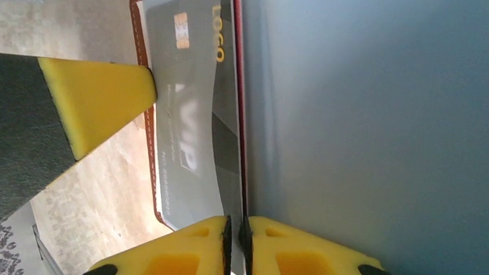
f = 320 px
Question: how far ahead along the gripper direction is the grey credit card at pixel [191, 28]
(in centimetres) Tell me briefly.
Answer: Looks like 3.1 cm.

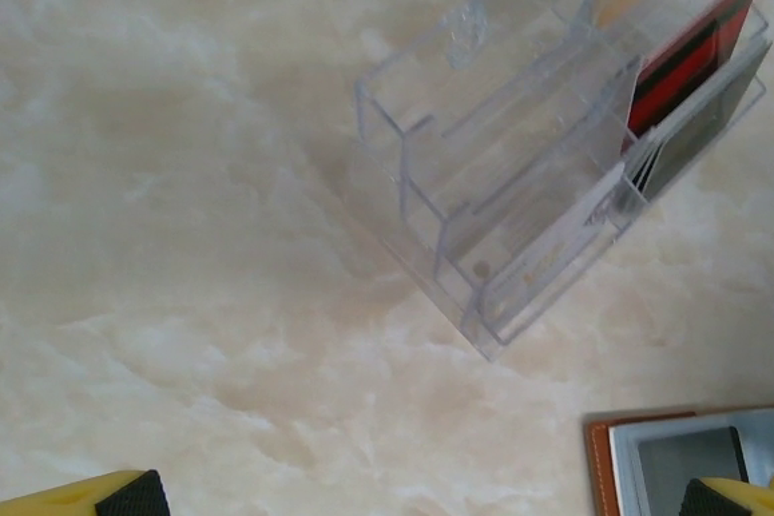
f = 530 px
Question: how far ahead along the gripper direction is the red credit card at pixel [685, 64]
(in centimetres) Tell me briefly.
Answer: Looks like 18.1 cm.

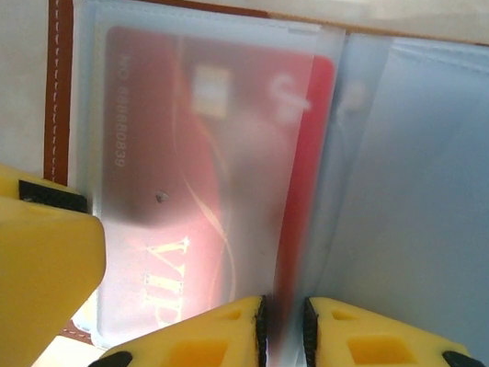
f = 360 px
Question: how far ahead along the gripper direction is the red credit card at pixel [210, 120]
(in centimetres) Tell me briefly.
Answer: Looks like 1.3 cm.

